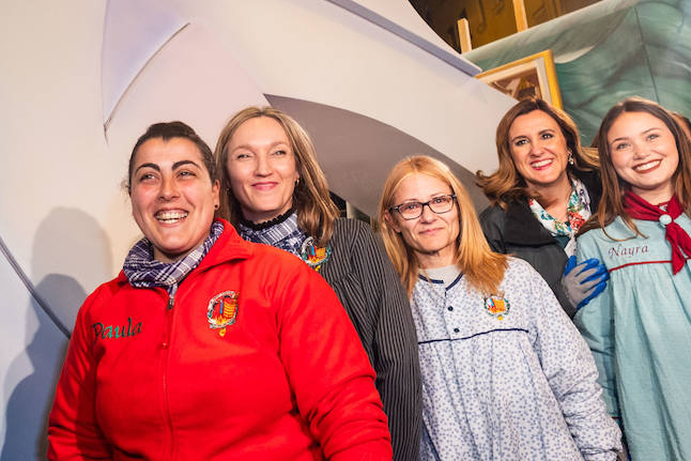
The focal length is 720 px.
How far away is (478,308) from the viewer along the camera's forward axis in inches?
87.5

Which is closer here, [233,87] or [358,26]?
[233,87]

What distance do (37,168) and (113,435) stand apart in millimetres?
1114

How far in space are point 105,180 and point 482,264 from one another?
4.32 ft

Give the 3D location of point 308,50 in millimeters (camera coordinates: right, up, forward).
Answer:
(-202, 944, 3714)

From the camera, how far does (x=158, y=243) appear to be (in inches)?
67.4

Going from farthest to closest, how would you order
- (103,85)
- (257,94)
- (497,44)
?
1. (497,44)
2. (257,94)
3. (103,85)

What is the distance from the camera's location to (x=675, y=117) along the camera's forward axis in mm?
2677

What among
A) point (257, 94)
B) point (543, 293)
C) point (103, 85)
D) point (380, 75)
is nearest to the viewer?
point (543, 293)

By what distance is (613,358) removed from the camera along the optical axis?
2.57 m

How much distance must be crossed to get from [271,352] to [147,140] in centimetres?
62

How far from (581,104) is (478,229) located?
5942mm

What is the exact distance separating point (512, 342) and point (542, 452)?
11.7 inches

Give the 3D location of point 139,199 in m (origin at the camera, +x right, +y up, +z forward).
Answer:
(-0.51, 0.08, 1.72)

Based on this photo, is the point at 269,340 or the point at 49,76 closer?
the point at 269,340

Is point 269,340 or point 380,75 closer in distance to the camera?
point 269,340

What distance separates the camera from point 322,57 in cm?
377

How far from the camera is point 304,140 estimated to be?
88.7 inches

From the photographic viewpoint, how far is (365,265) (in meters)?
2.05

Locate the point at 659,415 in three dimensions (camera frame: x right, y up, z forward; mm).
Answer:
(911, -543, 2451)

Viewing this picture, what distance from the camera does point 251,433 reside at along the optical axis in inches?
61.3

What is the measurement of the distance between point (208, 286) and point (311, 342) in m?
0.27

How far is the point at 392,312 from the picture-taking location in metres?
2.00
